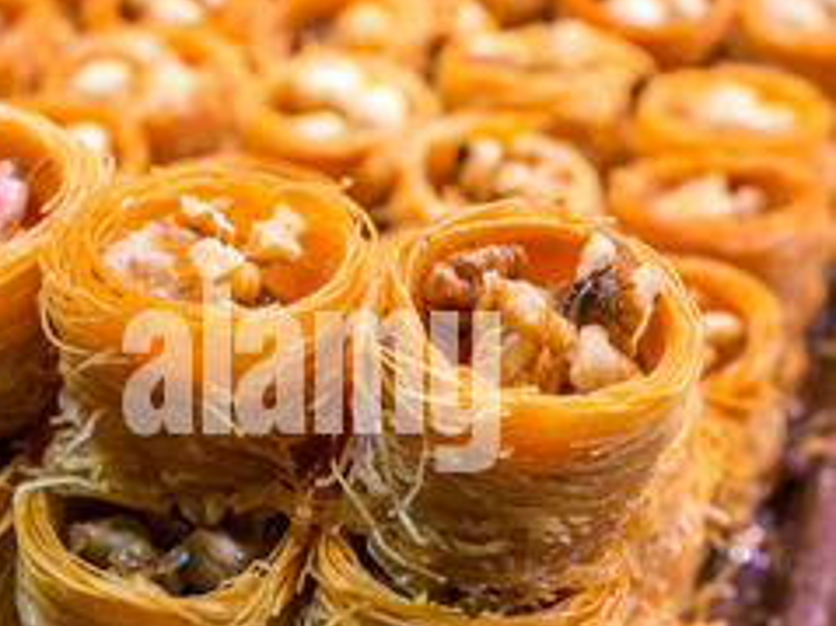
Tell me the distance from the viewpoint to the baklava pastry seen at <515, 400>. Report lengths in cm.
=> Estimated at 34.4 cm.
What distance is there between the baklava pastry seen at <515, 400> and the nut filling seen at <550, 316>? Report lengths in cm.
=> 2.0 cm
Measure the straight-line distance from the point at <543, 54> to the point at <596, 428>. Report lengths in cm.
=> That's roughly 27.6 cm.
